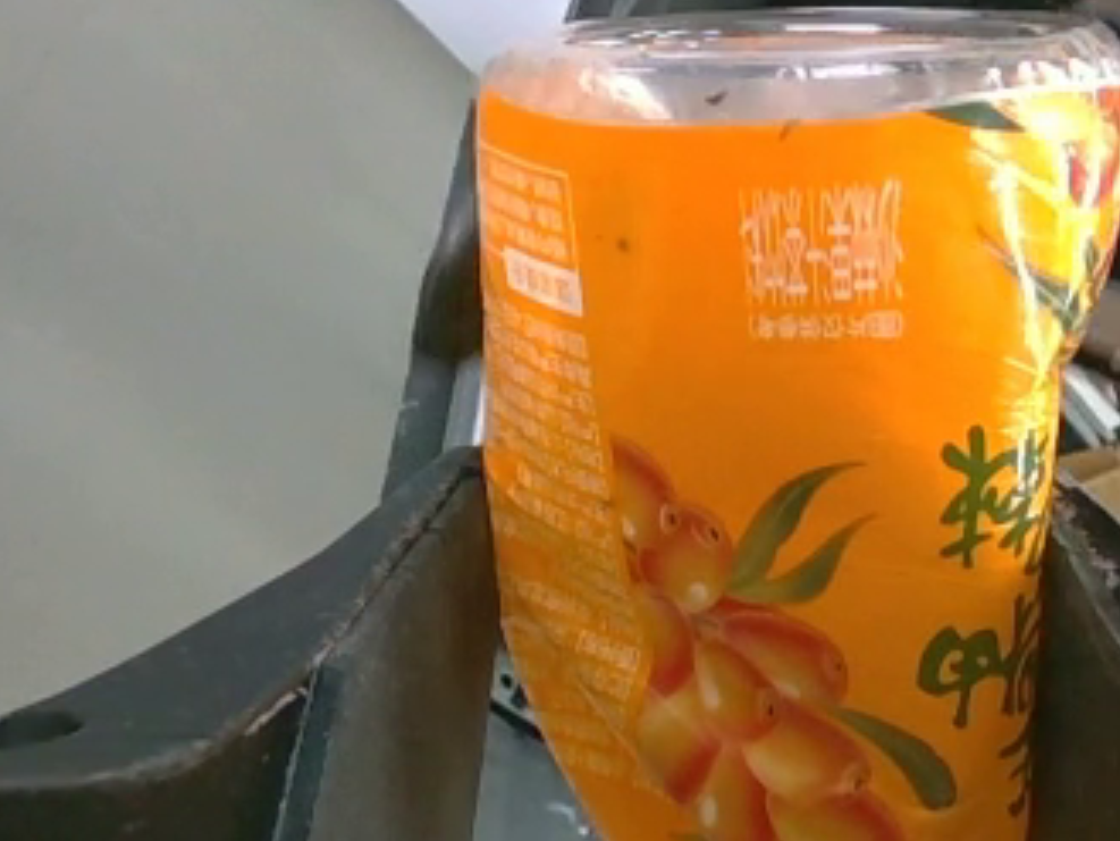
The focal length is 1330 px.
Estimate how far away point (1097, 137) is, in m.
0.11
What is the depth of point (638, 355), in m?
0.11
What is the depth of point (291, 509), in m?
0.47
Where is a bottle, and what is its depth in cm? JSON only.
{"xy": [798, 250], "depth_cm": 10.4}
